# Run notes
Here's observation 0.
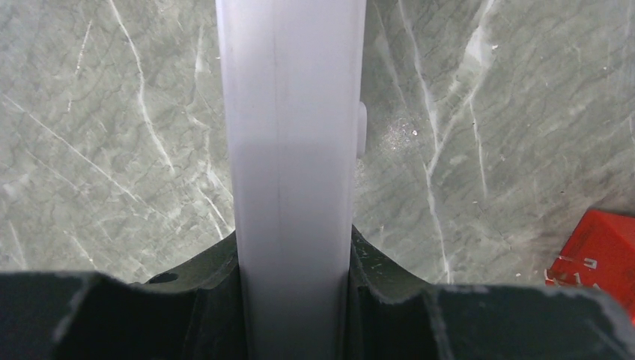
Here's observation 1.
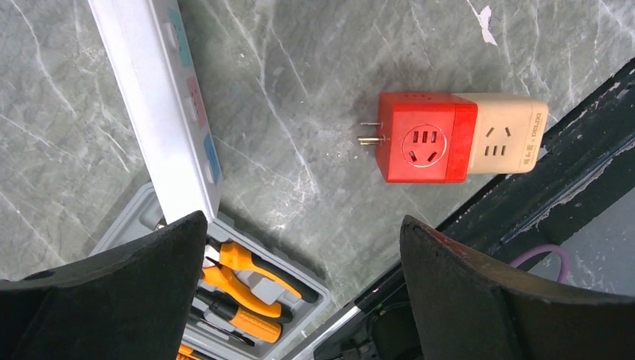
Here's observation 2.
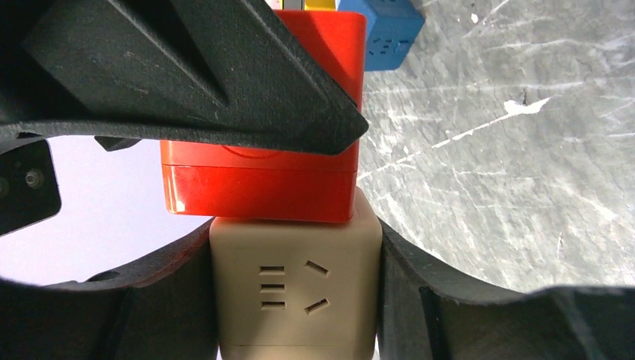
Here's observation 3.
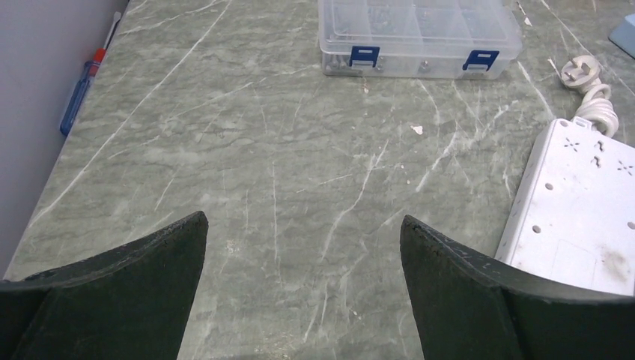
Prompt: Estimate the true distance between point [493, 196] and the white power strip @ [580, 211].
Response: 6.0 cm

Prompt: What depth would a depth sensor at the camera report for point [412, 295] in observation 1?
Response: 12.9 cm

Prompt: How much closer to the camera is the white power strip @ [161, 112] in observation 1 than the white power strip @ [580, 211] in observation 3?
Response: 5.8 cm

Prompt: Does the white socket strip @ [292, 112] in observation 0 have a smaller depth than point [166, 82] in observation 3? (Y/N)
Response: Y

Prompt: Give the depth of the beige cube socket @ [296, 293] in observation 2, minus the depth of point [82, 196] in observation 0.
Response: -9.3 cm

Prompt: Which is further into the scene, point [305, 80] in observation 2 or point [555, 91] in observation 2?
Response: point [555, 91] in observation 2

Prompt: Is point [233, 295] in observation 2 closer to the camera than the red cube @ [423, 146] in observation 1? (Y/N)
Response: Y

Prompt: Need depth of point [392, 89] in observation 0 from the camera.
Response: 15.9 cm

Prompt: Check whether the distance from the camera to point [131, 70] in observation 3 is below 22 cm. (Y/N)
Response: N

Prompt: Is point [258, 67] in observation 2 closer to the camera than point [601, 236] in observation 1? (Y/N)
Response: Y

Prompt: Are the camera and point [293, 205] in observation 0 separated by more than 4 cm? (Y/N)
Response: Y

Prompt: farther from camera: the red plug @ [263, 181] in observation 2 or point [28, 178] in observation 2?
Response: point [28, 178] in observation 2

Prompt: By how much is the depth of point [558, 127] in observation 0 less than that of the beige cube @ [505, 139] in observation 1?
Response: 7.4 cm

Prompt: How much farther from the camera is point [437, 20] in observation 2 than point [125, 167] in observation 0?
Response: 10.5 cm

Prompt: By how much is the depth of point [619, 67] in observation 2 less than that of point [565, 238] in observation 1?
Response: 16.4 cm

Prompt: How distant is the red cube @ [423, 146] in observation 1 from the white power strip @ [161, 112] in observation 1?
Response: 16.9 cm

